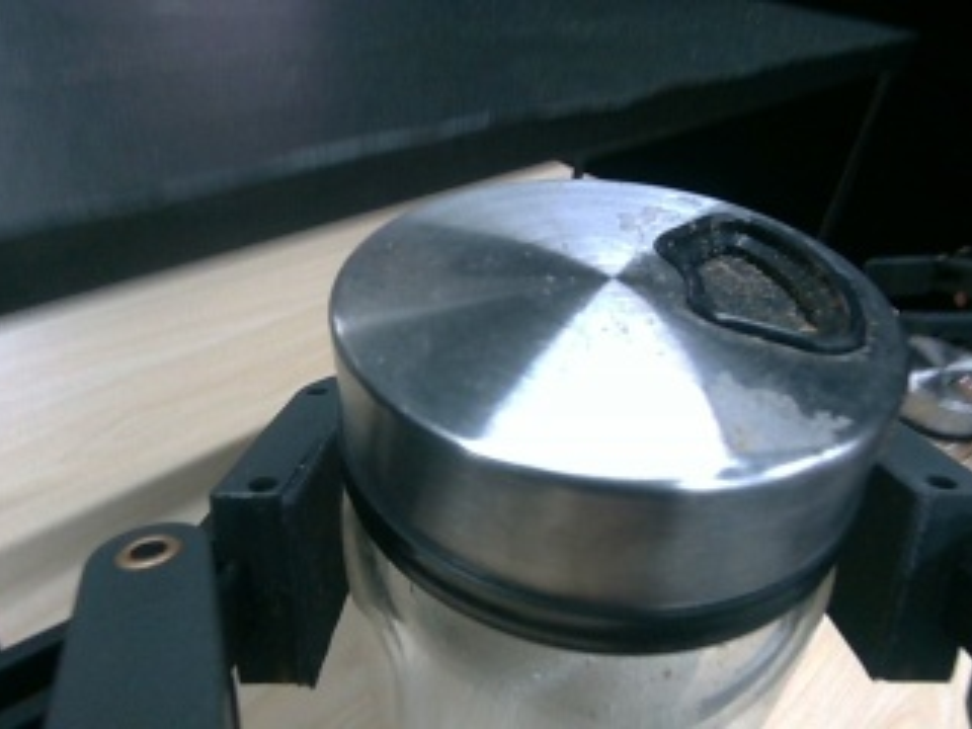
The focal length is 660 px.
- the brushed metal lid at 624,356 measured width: 5.6 cm
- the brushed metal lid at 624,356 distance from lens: 7.0 cm
